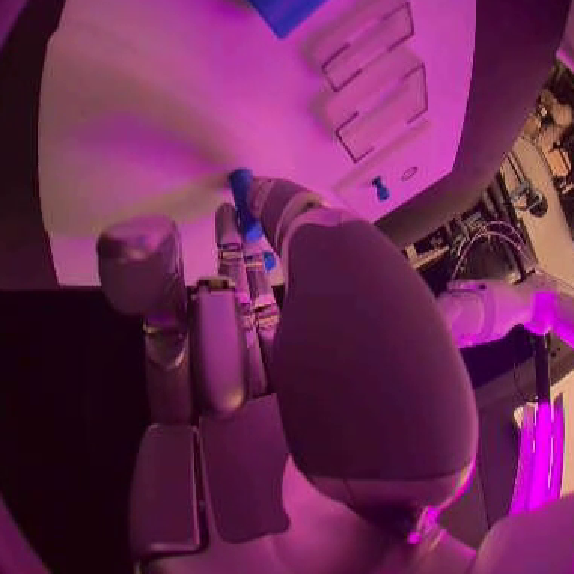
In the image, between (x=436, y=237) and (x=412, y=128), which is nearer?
(x=412, y=128)

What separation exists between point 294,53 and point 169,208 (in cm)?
12.2

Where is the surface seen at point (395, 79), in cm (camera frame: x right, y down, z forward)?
(6.6, -10.3, 8.8)

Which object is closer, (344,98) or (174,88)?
(174,88)

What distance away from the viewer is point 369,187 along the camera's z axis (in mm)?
209

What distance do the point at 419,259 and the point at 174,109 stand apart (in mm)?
1745

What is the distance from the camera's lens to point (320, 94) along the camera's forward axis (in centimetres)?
10.3

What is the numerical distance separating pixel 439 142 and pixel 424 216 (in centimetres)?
28.3

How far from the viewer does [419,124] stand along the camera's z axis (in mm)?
139

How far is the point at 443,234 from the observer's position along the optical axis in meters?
1.309

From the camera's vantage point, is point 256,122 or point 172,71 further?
point 256,122

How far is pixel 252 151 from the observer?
127 mm

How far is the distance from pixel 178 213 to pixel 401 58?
18.0 centimetres

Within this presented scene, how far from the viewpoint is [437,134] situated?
6.17 inches

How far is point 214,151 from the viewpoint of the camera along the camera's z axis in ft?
0.377

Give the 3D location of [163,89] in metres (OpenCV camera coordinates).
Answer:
(-0.063, -0.076, 0.071)

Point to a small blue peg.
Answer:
(243, 199)

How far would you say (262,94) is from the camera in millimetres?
94
